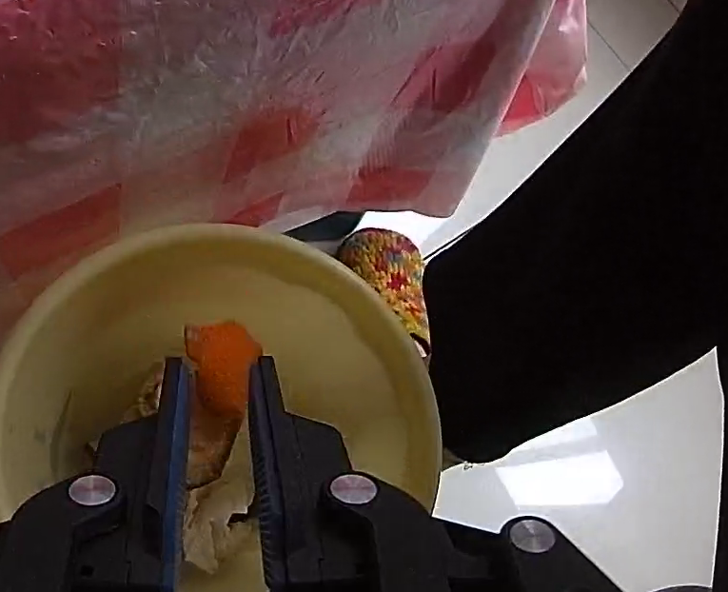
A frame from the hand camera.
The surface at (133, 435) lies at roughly 9.0 cm from the camera.
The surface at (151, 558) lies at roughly 6.7 cm from the camera.
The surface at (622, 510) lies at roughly 64.2 cm from the camera.
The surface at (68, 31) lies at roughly 13.1 cm from the camera.
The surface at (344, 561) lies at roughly 7.2 cm from the camera.
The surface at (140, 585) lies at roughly 6.2 cm from the camera.
